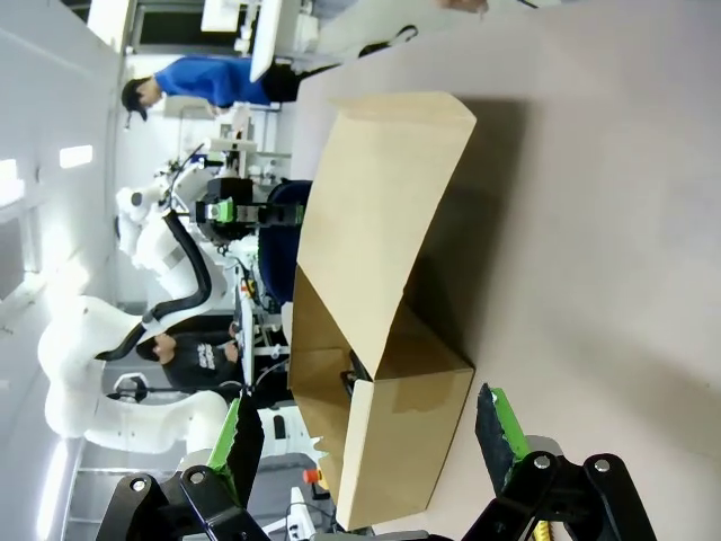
(1) What's the distance to point (352, 259) from the camera position in centimeters? Answer in a sentence.
Solution: It's about 32.7 cm away.
(2) Next: point (673, 242) or point (423, 523), which is closer to the camera? Tell me briefly.
Solution: Looks like point (673, 242).
(3) Which is farther out, point (335, 50) or point (167, 143)? Tell me briefly.
Solution: point (167, 143)
